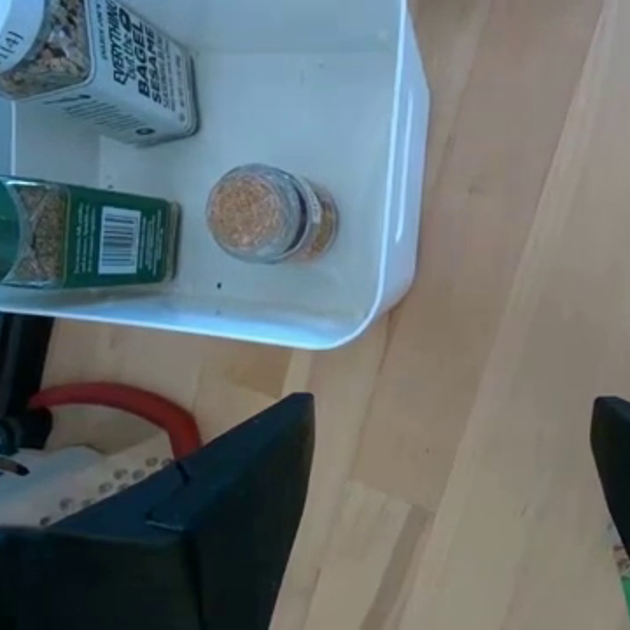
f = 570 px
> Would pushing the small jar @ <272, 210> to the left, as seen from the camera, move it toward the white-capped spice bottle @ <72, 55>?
yes
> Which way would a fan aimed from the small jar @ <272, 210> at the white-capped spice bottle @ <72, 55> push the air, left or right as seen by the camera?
left
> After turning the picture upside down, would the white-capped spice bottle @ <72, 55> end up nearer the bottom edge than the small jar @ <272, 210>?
yes
